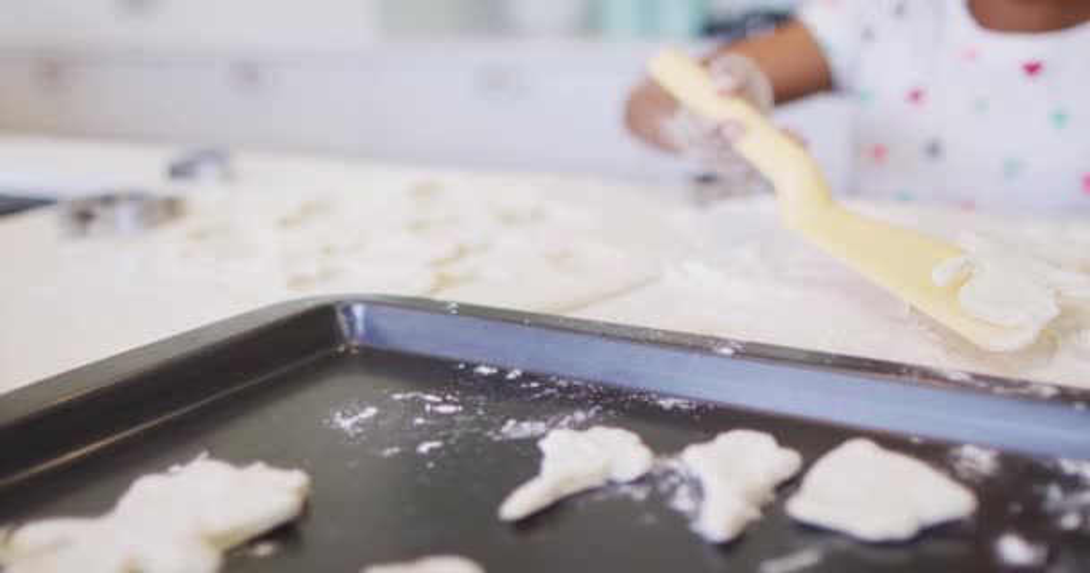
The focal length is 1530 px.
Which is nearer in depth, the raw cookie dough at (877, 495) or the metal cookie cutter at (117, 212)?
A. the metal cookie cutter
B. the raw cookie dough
B. the raw cookie dough
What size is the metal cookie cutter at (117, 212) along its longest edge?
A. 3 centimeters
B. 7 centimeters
B. 7 centimeters
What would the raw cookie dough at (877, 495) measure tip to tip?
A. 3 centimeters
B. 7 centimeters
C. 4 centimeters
B. 7 centimeters
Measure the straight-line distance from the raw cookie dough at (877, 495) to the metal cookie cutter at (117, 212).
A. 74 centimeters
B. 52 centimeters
B. 52 centimeters
